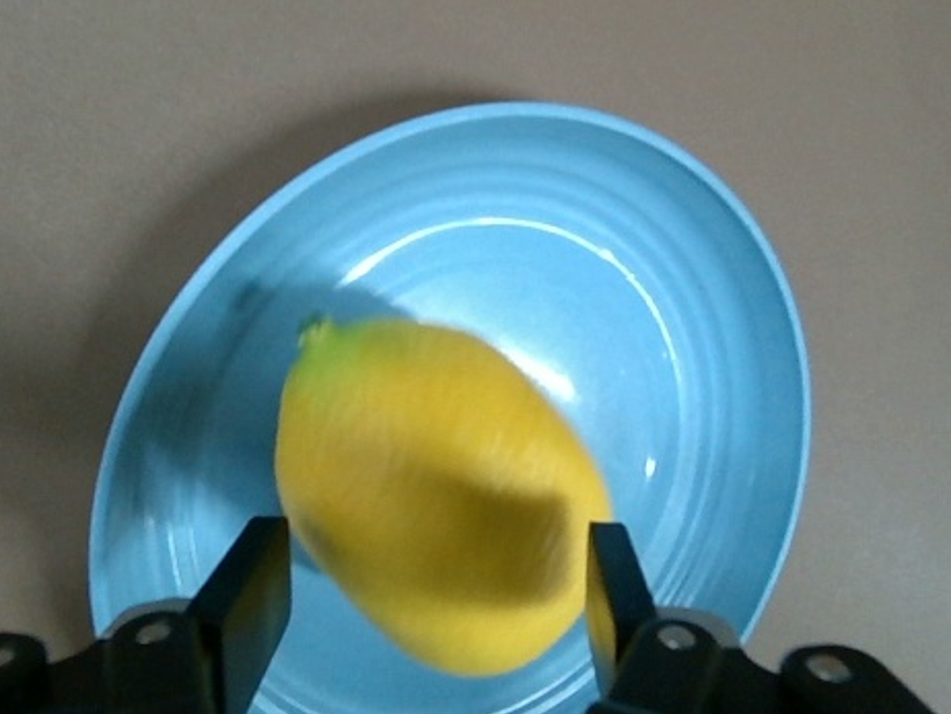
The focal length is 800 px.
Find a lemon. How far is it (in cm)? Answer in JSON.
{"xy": [437, 486], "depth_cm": 14.9}
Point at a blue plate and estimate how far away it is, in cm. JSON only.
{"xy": [556, 231], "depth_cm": 21.4}
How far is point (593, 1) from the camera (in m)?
0.22
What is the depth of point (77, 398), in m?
0.17
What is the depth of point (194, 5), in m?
0.17
